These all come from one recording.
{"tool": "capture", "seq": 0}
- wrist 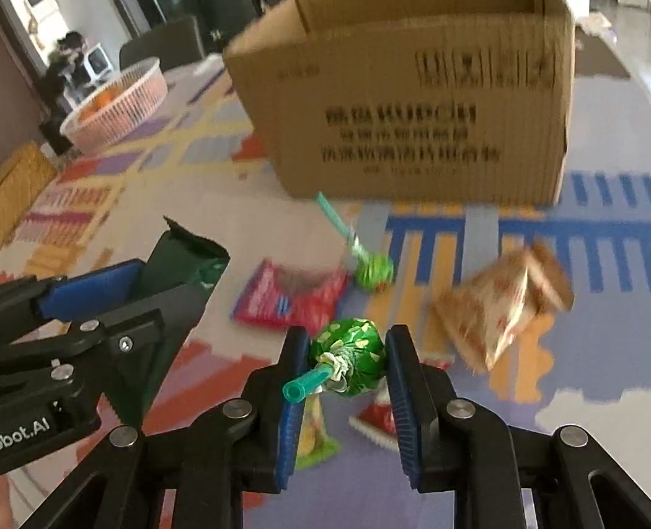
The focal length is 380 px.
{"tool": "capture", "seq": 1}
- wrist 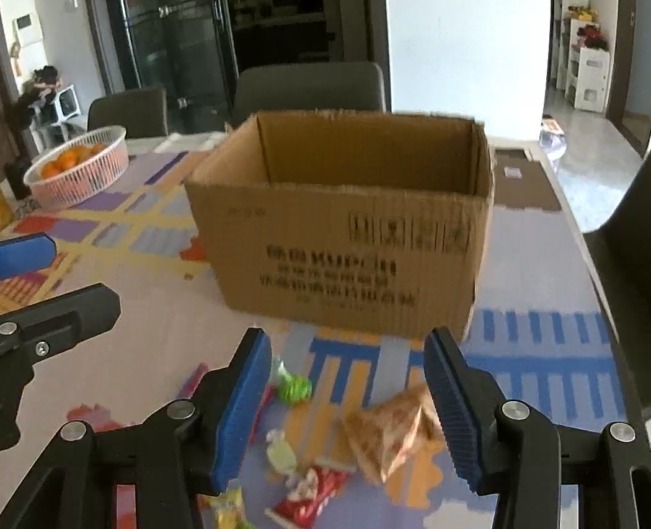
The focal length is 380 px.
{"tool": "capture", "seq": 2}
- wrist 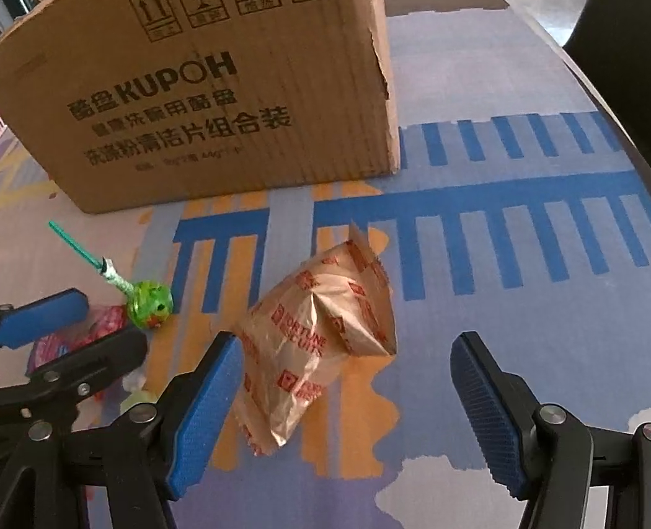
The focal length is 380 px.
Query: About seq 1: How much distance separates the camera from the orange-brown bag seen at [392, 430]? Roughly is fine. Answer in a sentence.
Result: The orange-brown bag seen at [392, 430] lies at roughly 9 in from the camera.
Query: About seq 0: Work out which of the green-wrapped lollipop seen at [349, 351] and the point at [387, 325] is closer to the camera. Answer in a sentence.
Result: The nearer to the camera, of the green-wrapped lollipop seen at [349, 351] and the point at [387, 325], is the green-wrapped lollipop seen at [349, 351].
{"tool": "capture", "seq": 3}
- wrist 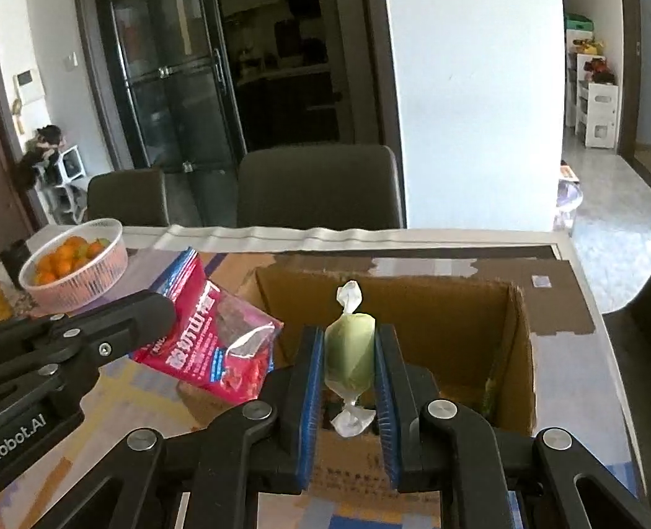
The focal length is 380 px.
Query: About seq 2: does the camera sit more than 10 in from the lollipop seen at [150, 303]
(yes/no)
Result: no
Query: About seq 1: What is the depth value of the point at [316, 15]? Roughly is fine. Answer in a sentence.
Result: From the lens, the point at [316, 15] is about 112 in away.
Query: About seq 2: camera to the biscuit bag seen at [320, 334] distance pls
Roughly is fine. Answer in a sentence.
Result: From the lens, the biscuit bag seen at [320, 334] is about 5 in away.
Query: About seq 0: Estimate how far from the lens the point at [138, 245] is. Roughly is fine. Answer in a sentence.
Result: The distance from the camera to the point at [138, 245] is 15 in.
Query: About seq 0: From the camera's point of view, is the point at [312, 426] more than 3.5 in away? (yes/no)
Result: yes
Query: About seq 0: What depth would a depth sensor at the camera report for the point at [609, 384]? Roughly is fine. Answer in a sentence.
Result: From where the picture was taken, the point at [609, 384] is about 7 in away.
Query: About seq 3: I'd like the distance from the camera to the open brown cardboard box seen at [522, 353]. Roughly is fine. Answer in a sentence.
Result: The distance between the lens and the open brown cardboard box seen at [522, 353] is 9 in.
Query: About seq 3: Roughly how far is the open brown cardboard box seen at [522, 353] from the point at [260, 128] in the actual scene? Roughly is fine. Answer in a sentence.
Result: The point at [260, 128] lies at a distance from the open brown cardboard box seen at [522, 353] of about 143 in.
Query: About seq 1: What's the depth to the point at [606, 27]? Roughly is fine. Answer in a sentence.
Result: Looking through the camera, the point at [606, 27] is about 86 in away.
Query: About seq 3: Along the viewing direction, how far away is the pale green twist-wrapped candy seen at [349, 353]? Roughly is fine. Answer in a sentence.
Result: The camera sees the pale green twist-wrapped candy seen at [349, 353] at a depth of 4 in.
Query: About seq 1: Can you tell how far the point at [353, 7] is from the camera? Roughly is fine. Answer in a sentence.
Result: From where the picture was taken, the point at [353, 7] is about 51 in away.
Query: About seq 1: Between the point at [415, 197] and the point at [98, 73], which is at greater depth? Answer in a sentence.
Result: Seen from the camera, of the point at [415, 197] and the point at [98, 73] the further one is the point at [98, 73].
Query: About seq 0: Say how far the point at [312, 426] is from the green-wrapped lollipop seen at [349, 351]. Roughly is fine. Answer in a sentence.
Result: The segment joining the point at [312, 426] and the green-wrapped lollipop seen at [349, 351] has a length of 5 in.
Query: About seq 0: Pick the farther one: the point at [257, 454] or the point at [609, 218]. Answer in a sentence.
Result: For the point at [257, 454] versus the point at [609, 218], the deeper object is the point at [609, 218].
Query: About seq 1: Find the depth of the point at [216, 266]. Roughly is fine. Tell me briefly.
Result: The depth of the point at [216, 266] is 13 in.
